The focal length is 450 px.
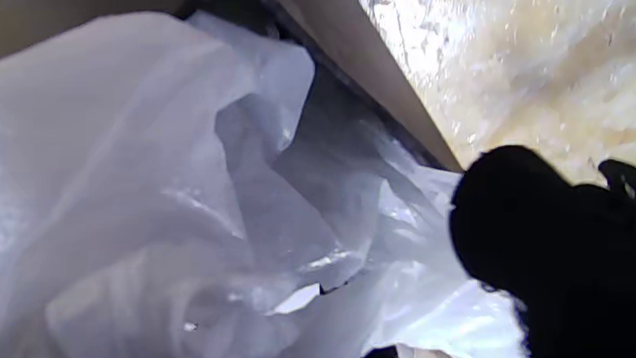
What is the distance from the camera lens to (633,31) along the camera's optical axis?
0.367 meters

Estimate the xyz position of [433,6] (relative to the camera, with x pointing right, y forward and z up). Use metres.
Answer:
(0.069, 0.293, 0.105)

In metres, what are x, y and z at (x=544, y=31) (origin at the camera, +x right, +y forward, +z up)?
(0.154, 0.341, 0.101)

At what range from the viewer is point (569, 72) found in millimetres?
390

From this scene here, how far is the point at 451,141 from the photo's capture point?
429mm

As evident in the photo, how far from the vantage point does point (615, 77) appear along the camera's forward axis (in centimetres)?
41.0

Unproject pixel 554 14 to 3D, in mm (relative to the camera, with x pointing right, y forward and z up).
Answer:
(155, 330, 109)

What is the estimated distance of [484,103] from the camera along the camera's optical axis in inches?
15.55

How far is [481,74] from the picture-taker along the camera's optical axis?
0.361 meters

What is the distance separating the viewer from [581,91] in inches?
16.39

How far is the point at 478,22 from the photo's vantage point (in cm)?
31.5

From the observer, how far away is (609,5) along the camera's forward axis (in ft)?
1.106
